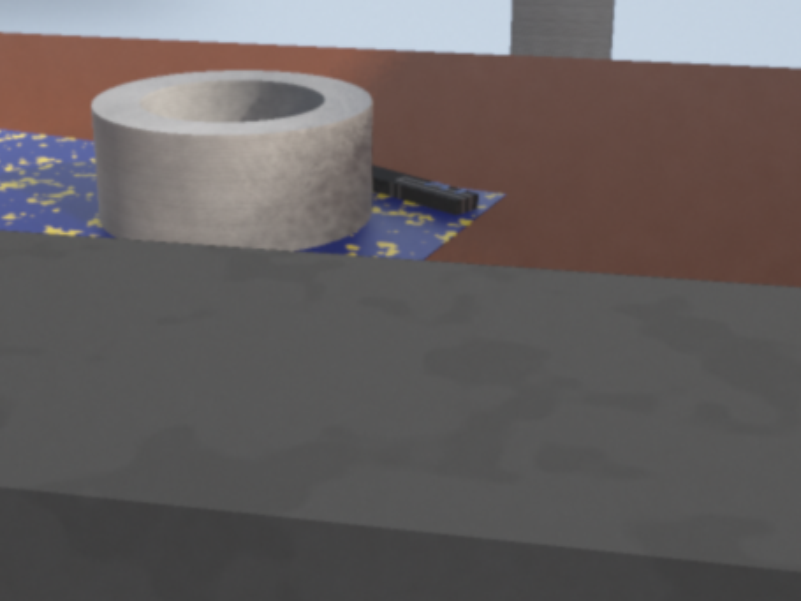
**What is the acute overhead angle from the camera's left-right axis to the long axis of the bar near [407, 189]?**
44°

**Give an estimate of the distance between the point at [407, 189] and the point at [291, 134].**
9.0 centimetres

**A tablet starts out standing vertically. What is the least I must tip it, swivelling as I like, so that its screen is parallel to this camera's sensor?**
21°

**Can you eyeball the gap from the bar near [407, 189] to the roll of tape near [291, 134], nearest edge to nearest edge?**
0.5 centimetres

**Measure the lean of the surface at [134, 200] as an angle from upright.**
0°

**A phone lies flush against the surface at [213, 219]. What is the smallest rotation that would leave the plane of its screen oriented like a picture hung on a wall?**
0°

